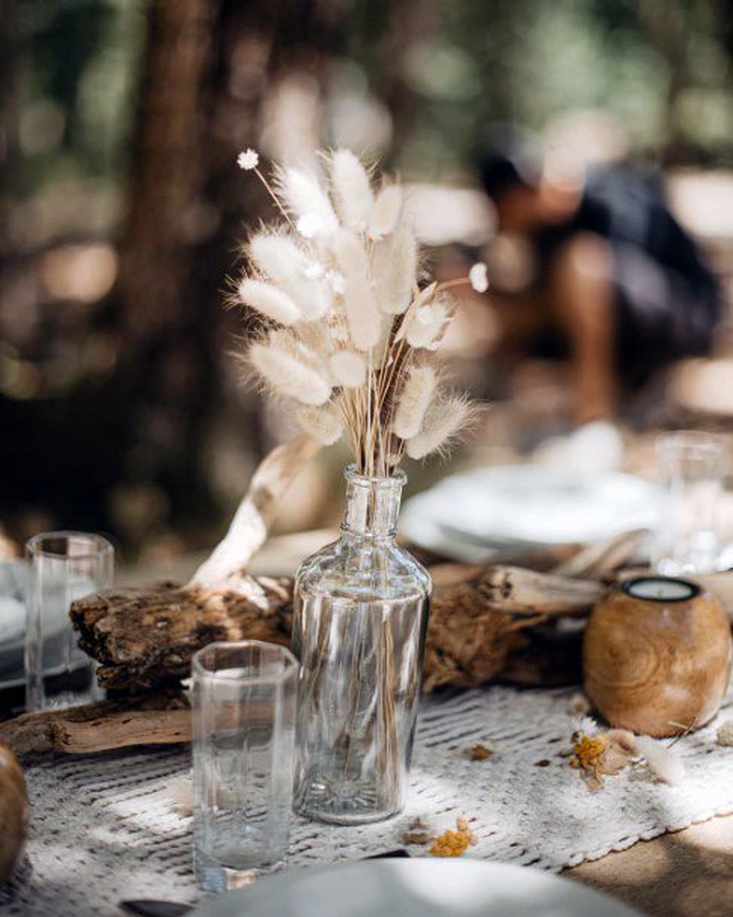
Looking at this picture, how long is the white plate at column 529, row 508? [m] 0.24 m
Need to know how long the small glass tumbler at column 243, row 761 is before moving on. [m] 0.15 m
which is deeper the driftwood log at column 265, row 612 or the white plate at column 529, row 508 The white plate
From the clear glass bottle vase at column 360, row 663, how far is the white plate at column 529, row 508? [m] 0.55 m
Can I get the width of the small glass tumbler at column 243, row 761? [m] 0.06 m
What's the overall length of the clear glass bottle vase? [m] 0.22 m
